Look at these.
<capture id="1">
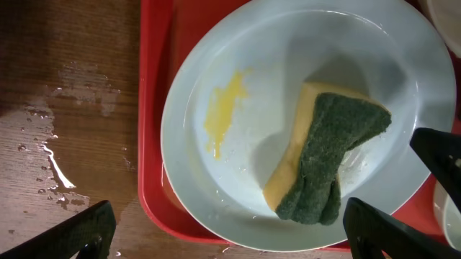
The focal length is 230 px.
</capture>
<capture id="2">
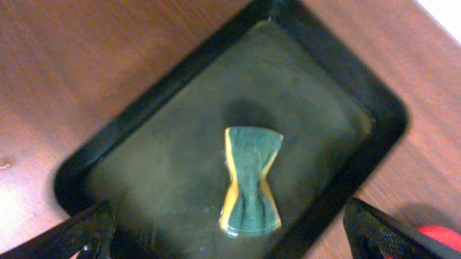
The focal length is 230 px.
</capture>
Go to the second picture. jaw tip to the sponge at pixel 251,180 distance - 11.0 centimetres.
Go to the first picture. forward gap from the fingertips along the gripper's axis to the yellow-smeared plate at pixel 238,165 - 7.9 centimetres.
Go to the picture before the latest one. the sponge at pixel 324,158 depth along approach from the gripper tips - 5.2 centimetres.
